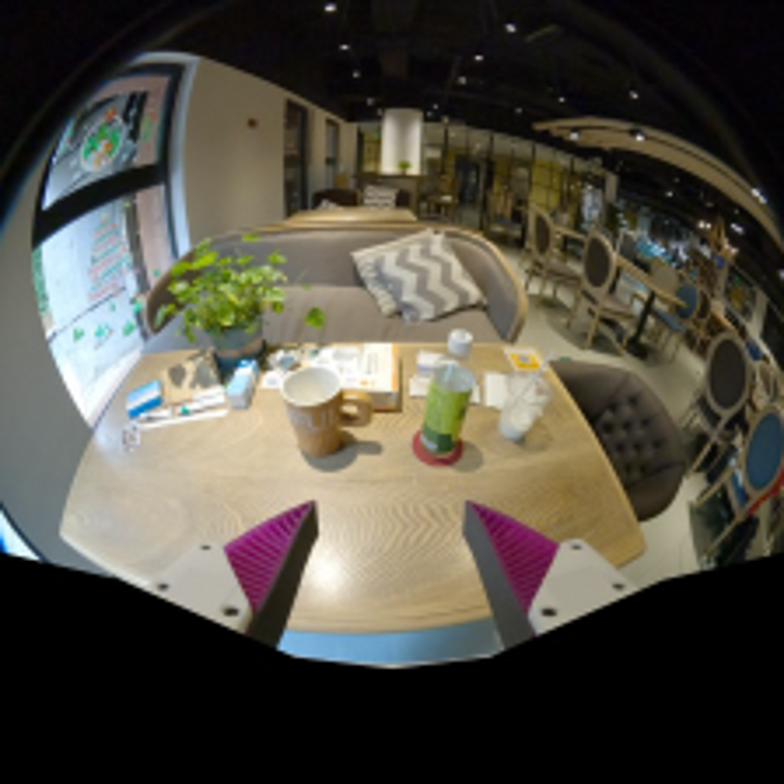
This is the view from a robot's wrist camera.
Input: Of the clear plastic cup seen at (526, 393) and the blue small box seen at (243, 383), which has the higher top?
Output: It's the clear plastic cup.
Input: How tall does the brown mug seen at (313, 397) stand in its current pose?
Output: Its top is 12.4 cm up.
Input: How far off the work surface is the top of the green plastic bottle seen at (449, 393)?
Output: Its top is 21.4 cm up.
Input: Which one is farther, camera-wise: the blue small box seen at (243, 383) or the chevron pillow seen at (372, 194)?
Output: It's the chevron pillow.
